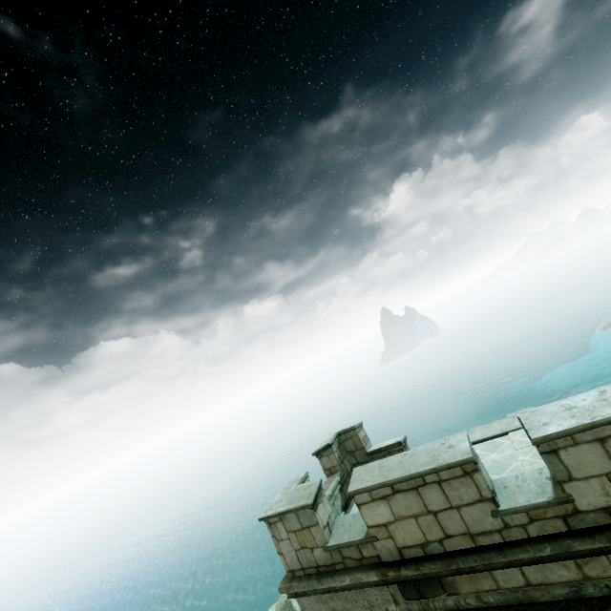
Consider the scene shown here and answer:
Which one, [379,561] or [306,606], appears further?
[306,606]

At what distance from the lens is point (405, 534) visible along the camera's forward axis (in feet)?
16.4

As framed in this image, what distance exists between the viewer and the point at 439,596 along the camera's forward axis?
483cm

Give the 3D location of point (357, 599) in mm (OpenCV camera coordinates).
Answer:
(923, 5210, 5422)

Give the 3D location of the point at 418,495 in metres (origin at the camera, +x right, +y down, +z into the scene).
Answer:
(1.81, 3.05, 4.89)

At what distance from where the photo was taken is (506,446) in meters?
6.77

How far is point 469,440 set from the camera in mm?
4891

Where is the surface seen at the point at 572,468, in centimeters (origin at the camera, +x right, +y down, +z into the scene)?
(353, 216, 405)

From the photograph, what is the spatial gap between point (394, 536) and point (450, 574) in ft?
2.88

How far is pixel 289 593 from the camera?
19.4ft

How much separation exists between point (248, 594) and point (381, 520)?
225 ft

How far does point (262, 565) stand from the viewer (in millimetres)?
60156

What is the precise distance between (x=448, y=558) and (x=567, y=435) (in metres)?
2.55

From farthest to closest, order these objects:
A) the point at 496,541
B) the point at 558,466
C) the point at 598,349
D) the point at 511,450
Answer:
the point at 598,349 → the point at 511,450 → the point at 496,541 → the point at 558,466

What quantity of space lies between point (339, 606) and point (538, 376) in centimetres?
9250

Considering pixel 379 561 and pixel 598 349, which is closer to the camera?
pixel 379 561

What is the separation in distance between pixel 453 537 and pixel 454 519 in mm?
293

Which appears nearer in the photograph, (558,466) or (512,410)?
(558,466)

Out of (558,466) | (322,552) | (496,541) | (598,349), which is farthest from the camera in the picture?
(598,349)

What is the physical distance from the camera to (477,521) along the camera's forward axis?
4.55m

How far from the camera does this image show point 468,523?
4.60m

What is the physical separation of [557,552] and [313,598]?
4285mm

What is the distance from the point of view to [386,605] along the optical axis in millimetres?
5195
